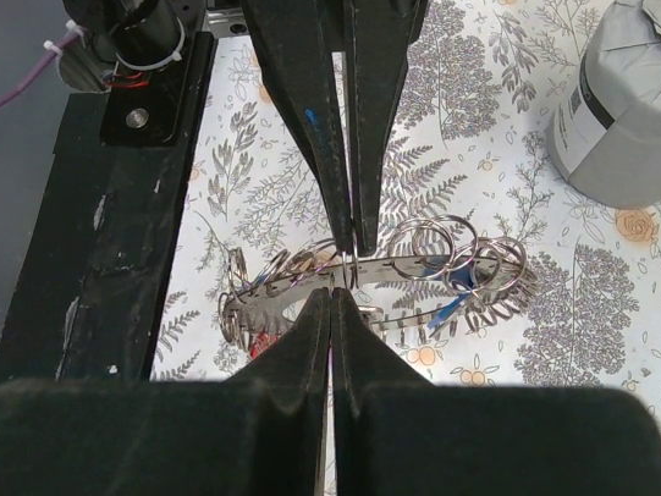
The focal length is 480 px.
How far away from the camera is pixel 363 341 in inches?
3.89

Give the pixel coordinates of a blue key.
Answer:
(446, 312)

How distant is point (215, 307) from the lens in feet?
1.19

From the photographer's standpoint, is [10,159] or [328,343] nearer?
[328,343]

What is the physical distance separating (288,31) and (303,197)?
26.6 cm

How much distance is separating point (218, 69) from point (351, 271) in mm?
336

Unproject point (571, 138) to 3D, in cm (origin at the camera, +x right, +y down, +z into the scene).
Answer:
(16.6, -7.5, 32.5)

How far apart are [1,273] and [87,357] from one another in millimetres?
111

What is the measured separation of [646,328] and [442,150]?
0.19m

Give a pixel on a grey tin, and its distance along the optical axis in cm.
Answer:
(648, 98), 25.9 cm

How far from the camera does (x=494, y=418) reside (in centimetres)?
3.2

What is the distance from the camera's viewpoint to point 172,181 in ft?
1.32

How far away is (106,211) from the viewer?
399 mm

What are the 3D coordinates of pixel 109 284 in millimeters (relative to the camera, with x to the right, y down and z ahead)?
(-173, 28, 377)

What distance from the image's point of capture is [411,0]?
0.12 metres

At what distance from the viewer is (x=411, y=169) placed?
1.254ft

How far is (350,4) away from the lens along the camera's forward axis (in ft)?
0.39

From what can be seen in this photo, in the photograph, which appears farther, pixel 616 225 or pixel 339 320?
pixel 616 225

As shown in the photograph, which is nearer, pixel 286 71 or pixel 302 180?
pixel 286 71

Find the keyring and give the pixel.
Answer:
[353, 273]
